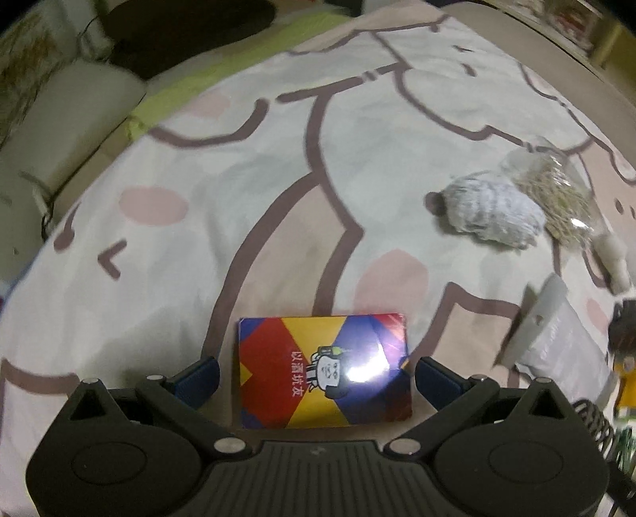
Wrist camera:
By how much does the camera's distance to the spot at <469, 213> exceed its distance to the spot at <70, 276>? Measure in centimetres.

approx. 3.9 cm

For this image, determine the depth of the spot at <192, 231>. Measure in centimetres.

approx. 17.2 cm

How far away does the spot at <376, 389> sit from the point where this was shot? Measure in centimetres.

approx. 14.9 cm

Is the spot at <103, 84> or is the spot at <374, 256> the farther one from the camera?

the spot at <103, 84>

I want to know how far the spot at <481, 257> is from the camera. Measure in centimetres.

approx. 19.6 cm

